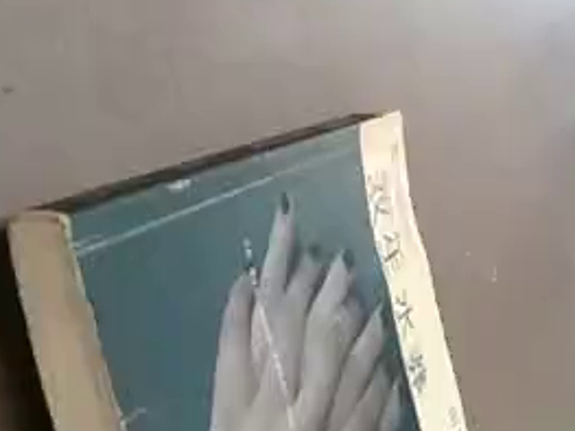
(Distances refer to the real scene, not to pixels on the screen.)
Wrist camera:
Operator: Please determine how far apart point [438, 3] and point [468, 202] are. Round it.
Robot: roughly 10 cm
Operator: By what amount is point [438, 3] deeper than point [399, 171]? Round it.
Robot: roughly 12 cm
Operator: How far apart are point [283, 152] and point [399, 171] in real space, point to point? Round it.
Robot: roughly 10 cm
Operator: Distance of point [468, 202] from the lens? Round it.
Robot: roughly 44 cm
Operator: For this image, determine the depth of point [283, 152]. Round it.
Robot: roughly 23 cm
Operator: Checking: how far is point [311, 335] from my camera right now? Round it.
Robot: roughly 23 cm
